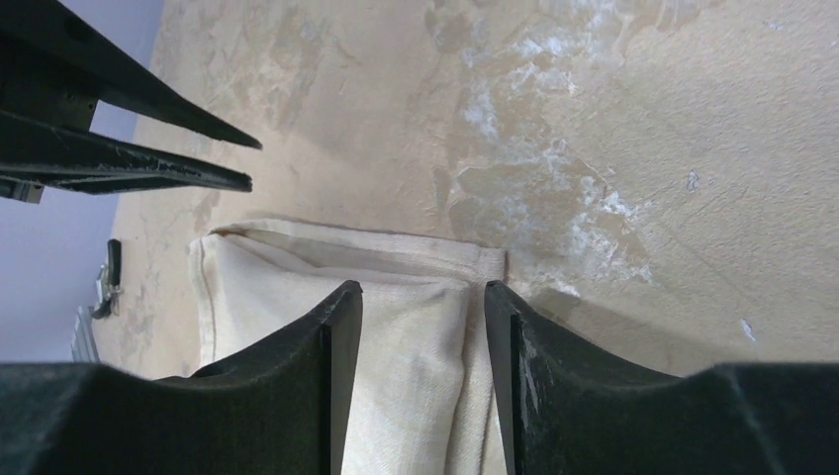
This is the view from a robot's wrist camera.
Q: What is the current distance between the fingertips and the cloth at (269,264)? Roughly is fine. Answer in a sentence.
A: The separation between the fingertips and the cloth measures 146 mm.
